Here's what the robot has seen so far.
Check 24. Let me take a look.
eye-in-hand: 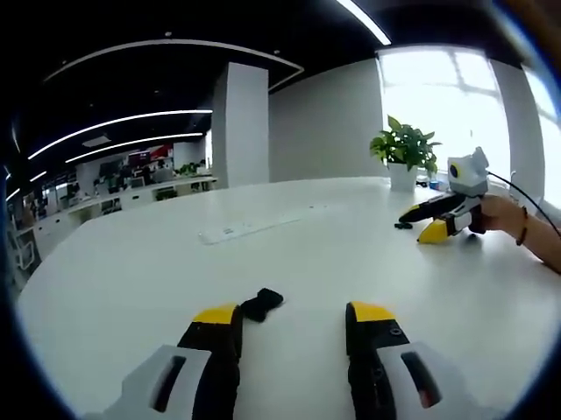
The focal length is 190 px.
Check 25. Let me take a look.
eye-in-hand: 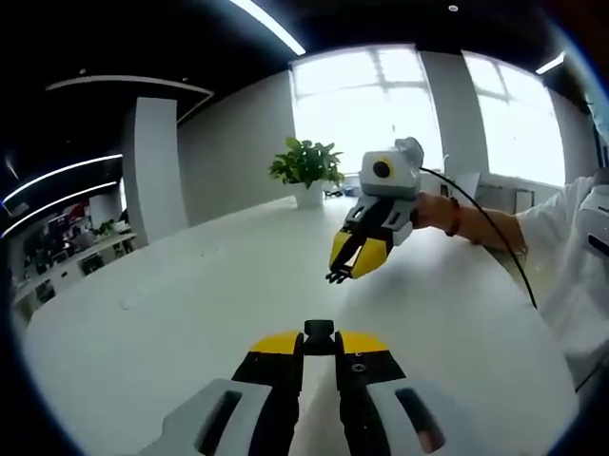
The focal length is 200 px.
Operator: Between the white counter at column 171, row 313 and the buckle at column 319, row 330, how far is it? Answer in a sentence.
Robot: My estimate is 8.4 in.
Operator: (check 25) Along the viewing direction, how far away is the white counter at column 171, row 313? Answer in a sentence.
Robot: That's 7.9 in.
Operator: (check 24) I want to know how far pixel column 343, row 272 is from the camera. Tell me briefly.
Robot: Maybe 6.4 in.
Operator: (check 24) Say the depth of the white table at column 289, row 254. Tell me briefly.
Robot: 7.8 in, roughly.
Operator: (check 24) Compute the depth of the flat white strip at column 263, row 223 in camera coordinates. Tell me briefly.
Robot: 11.6 in from the camera.
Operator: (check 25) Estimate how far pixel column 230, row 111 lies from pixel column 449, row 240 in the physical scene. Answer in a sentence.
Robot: My estimate is 122.3 in.
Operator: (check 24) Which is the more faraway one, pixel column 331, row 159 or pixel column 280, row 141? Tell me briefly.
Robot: Pixel column 280, row 141.
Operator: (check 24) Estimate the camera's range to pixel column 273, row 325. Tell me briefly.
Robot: About 4.2 in.
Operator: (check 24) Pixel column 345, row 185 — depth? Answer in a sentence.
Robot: I'd say 28.9 in.
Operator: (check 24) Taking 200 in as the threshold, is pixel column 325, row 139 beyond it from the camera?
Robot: No
